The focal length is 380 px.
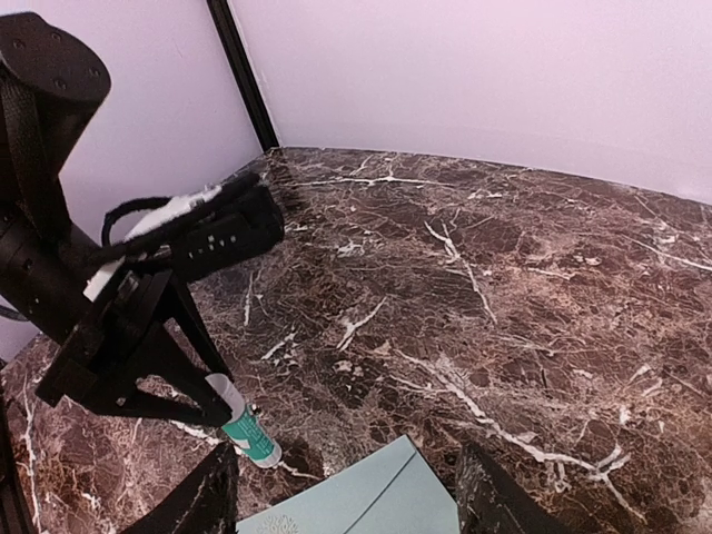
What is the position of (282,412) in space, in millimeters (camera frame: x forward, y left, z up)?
(287, 51, -115)

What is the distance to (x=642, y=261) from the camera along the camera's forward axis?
29.5 centimetres

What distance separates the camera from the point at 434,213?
1.452 feet

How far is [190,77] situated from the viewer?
25.85 inches

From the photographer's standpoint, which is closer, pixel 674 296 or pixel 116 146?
pixel 674 296

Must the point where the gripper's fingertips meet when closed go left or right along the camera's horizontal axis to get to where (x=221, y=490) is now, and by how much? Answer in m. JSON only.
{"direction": "left", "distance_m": 0.031}

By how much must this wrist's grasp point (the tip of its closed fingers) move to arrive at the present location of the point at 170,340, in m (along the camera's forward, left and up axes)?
(0.082, 0.088, 0.015)

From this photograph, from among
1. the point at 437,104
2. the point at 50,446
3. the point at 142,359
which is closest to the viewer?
the point at 142,359

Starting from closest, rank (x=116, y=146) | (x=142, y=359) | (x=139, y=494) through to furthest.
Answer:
(x=142, y=359)
(x=139, y=494)
(x=116, y=146)

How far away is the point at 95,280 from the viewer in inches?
6.10

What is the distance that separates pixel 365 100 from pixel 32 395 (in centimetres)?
68.7

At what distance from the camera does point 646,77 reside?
316 millimetres

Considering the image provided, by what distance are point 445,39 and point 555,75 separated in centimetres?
16.1

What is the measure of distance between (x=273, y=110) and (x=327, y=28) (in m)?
0.26

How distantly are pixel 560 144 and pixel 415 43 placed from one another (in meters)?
0.25

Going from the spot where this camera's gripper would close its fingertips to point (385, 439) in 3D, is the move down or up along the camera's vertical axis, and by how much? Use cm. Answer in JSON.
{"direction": "down", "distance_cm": 6.9}

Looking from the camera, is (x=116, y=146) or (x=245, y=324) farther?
(x=116, y=146)

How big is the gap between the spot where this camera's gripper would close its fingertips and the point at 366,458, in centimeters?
16.6

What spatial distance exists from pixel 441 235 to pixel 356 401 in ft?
0.69

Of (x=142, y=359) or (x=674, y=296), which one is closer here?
(x=142, y=359)

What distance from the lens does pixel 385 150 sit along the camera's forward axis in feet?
2.16

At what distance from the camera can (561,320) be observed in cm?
28.1

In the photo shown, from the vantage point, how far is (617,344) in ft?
0.80

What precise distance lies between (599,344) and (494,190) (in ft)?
0.83

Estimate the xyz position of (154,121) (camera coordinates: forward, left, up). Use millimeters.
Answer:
(625, 363, 276)

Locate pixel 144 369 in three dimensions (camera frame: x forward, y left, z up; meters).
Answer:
(0.160, 0.096, -0.049)

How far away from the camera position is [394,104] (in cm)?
58.2
